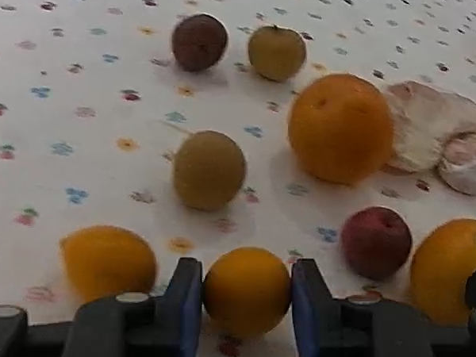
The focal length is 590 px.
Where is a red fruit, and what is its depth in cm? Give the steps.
Pixel: (377, 242)
Edges: (349, 267), (400, 216)
Apparent size = √((400 − 349)² + (267 − 216)²) = 72 px
True size ≈ 2.5 cm
Distance = focal length × true size ÷ apparent size = 590 × 2.5 ÷ 72 = 20.5 cm
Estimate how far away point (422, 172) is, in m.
0.26
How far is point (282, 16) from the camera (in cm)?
34.4
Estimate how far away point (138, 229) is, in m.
0.19
